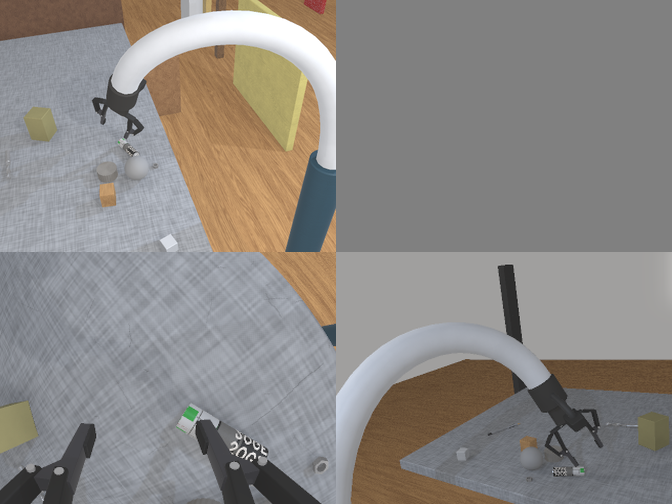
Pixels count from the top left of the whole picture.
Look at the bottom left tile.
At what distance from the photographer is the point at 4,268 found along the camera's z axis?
0.21 meters

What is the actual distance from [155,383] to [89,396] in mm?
70

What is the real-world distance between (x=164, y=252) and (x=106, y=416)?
0.505 ft

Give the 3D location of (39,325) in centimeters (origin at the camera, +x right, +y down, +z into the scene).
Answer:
(-14.5, -6.1, 19.5)

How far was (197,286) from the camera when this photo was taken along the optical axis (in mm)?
141

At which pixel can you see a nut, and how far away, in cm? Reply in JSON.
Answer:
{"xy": [322, 467], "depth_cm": 12.8}

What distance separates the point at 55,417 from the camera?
0.21m

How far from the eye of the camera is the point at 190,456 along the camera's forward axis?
16.4cm

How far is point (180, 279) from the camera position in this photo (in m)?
0.14

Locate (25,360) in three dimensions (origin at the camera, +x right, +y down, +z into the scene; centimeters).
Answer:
(-17.8, -2.3, 21.2)

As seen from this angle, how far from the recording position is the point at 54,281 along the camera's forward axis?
0.18 meters

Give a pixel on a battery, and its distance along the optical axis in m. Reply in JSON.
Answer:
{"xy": [227, 433], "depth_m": 0.134}

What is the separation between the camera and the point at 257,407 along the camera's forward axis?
0.467ft

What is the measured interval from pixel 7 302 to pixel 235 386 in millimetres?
303

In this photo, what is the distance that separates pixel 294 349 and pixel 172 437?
11.7 cm

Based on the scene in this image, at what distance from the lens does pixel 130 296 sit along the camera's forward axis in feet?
0.52
